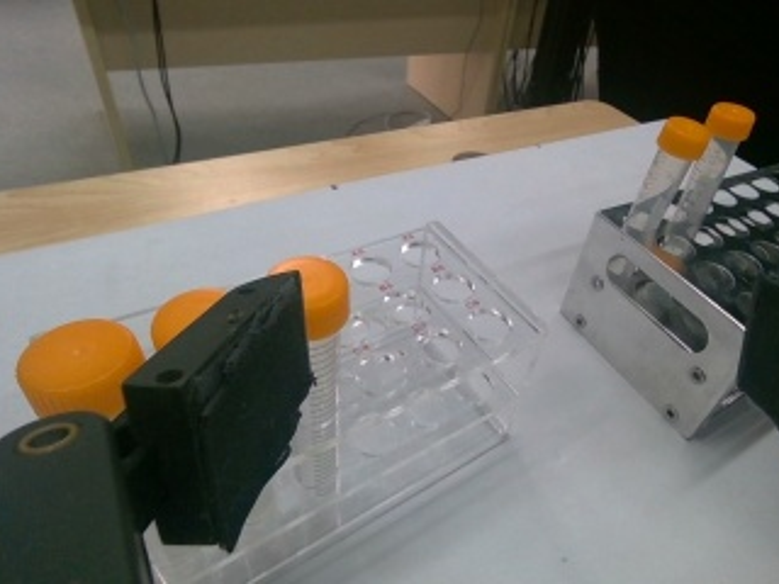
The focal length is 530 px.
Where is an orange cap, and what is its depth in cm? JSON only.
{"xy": [324, 278], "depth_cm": 13.3}
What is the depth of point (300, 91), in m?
2.104
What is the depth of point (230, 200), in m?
0.385
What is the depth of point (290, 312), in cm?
8.5
